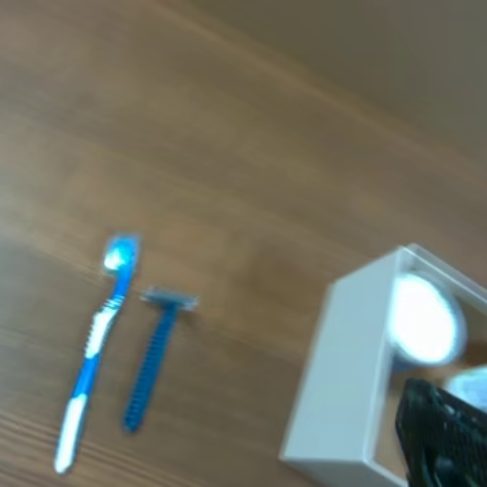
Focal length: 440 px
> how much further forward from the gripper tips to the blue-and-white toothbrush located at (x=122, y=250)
Looks like 0.276 meters.
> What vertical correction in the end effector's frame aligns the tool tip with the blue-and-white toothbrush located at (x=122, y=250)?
Shift 0.104 meters down.
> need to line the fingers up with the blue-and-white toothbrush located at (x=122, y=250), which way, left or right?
left
